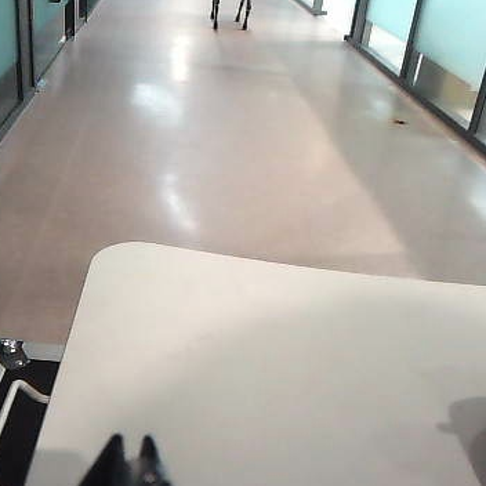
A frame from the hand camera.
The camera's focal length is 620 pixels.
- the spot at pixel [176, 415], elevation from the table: 0 millimetres.
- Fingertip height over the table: 231 millimetres.
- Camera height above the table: 307 millimetres.
